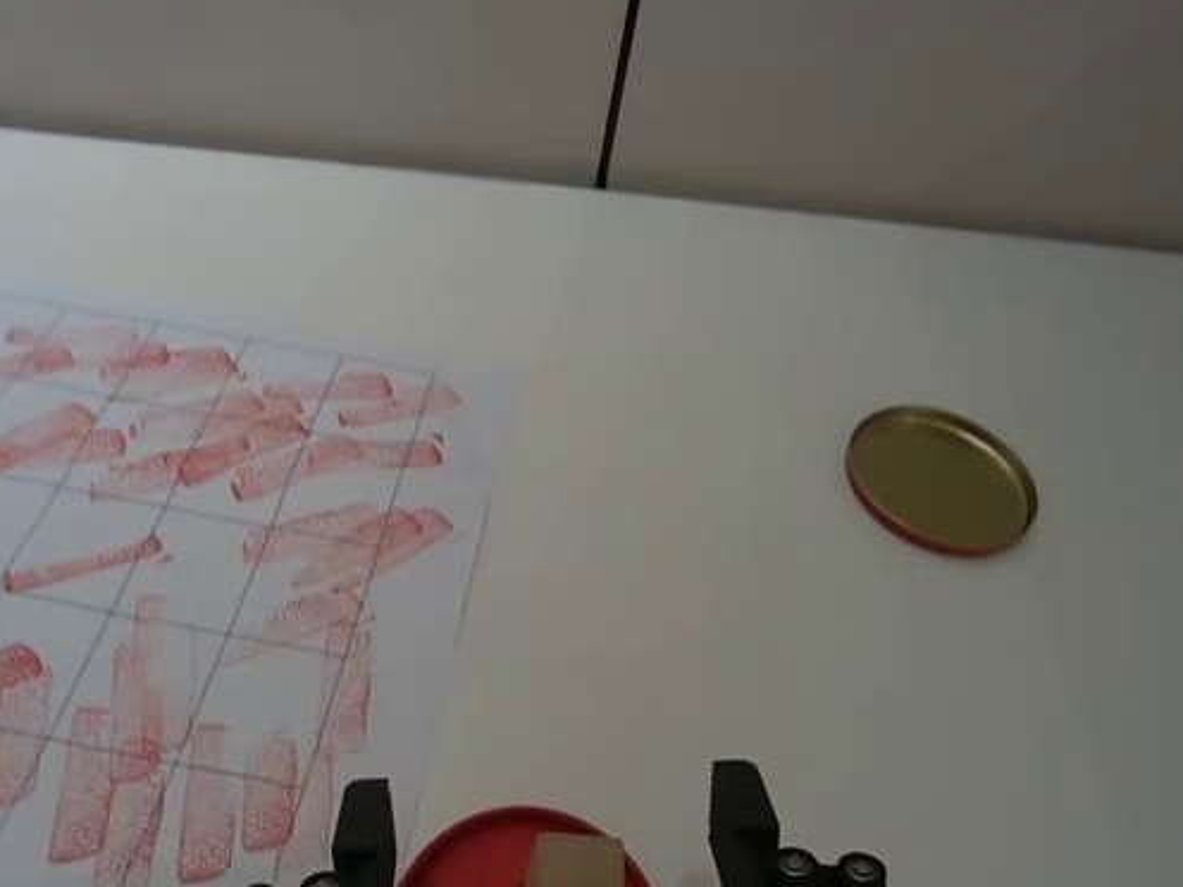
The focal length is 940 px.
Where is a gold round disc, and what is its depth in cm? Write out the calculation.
Location: (928, 473)
Edge pixels: (851, 437), (1028, 525)
Span in the image = sqrt((1028 - 851)**2 + (525 - 437)**2) = 198 px
True span ~ 7.0 cm
Distance from the camera = focal length * true span / span in the image = 940 * 7.0 / 198 = 33.2 cm
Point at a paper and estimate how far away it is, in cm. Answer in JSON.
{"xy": [118, 580], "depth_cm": 27.4}
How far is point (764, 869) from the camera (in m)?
0.152
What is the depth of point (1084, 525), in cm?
34.5
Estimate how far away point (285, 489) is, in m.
0.302
